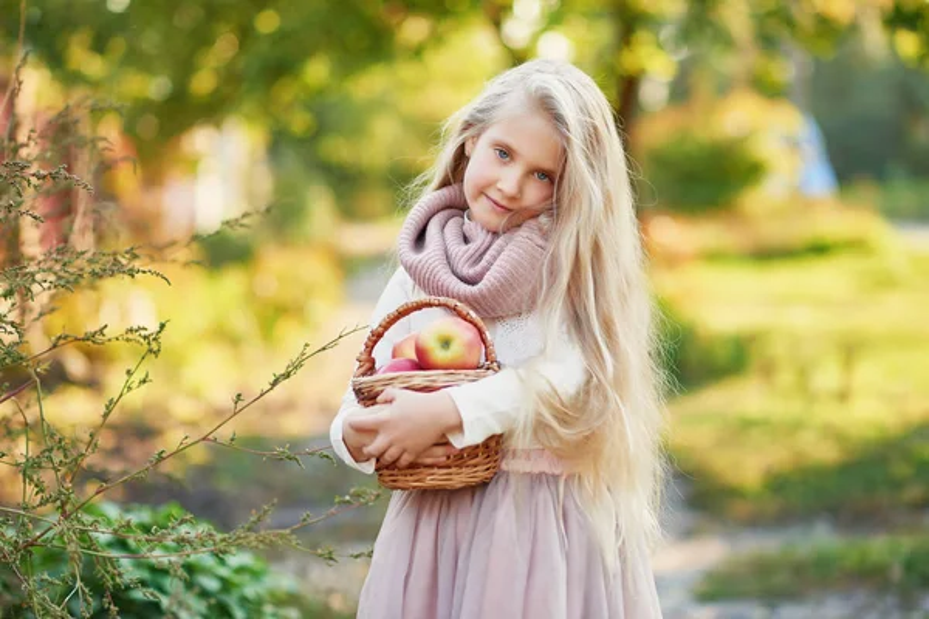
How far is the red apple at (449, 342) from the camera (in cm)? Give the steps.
Endpoints: (415, 344), (484, 344)
Physical size ≈ 12.8 cm
Apparent size = 484 - 415 = 69 px
Focal length ≈ 1240 px
Depth = focal length · physical size / apparent size = 1240 · 12.8 / 69 = 230.0 cm
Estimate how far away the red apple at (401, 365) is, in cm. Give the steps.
Endpoints: (377, 371), (421, 366)
Physical size ≈ 8.4 cm
Apparent size = √((421 - 377)² + (371 - 366)²) = 44 px
Depth = focal length · physical size / apparent size = 1240 · 8.4 / 44 = 236.7 cm
